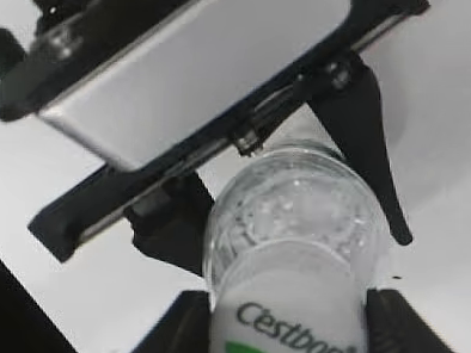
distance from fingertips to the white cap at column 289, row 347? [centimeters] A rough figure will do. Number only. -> 1
